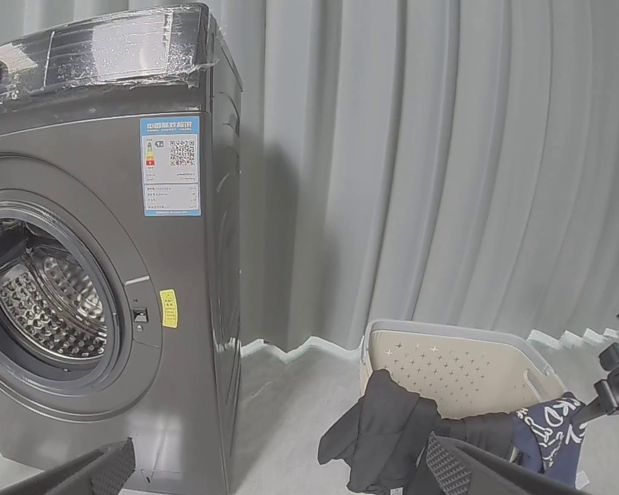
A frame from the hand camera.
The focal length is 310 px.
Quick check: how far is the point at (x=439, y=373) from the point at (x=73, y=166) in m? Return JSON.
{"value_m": 0.801}
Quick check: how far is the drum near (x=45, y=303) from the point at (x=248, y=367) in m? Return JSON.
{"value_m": 0.667}
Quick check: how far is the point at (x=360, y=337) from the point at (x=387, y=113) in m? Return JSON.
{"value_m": 0.757}
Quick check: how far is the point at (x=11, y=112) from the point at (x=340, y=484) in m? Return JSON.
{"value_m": 0.911}
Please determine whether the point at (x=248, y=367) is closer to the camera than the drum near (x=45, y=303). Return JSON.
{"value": false}
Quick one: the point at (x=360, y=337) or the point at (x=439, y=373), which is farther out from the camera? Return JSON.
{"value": "point at (x=360, y=337)"}
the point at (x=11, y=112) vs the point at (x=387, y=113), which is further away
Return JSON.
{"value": "point at (x=387, y=113)"}
